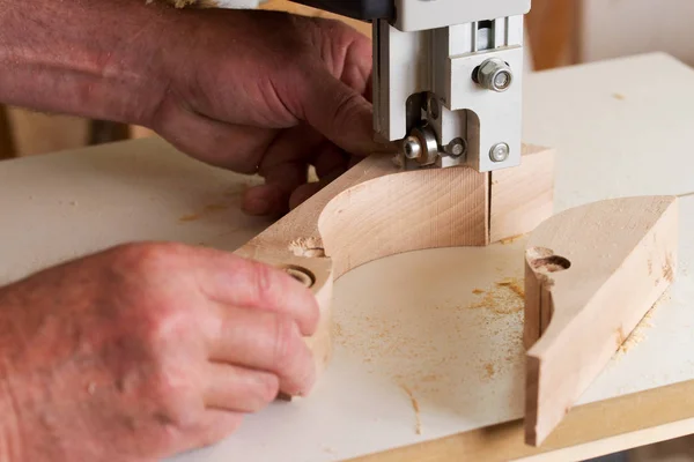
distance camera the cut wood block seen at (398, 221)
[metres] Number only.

0.869

